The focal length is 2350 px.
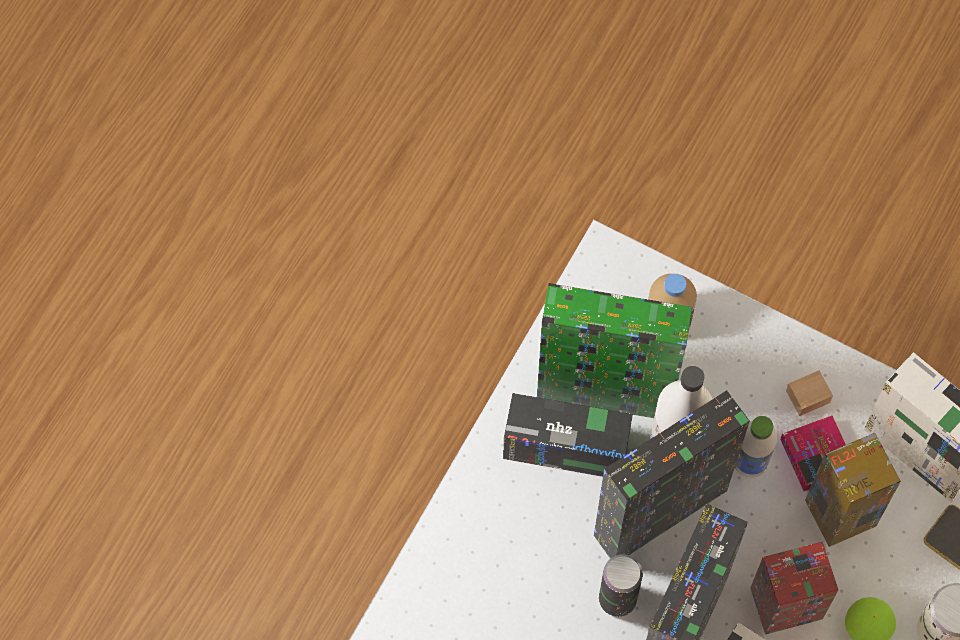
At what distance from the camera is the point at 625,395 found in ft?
10.782

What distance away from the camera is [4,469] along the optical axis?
4.228 meters

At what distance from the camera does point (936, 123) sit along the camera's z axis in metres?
4.484

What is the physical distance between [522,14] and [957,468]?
168.4cm

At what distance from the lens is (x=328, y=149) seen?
446.3cm

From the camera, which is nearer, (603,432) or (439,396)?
(603,432)

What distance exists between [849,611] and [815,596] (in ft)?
0.413

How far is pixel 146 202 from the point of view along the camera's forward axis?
442.3 centimetres

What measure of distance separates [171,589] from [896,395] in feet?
4.990

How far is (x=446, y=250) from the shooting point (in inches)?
172.69

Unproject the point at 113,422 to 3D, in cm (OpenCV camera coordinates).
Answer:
(-66.4, 18.6, 426.1)

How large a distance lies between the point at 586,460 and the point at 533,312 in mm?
1095

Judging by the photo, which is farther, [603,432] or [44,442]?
[44,442]

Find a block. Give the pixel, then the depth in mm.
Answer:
(809,393), 3333 mm

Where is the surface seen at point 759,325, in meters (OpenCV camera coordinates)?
(0.405, 0.008, 3.405)

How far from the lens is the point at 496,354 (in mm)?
4310

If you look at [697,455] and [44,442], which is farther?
[44,442]

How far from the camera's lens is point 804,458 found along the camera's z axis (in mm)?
3303
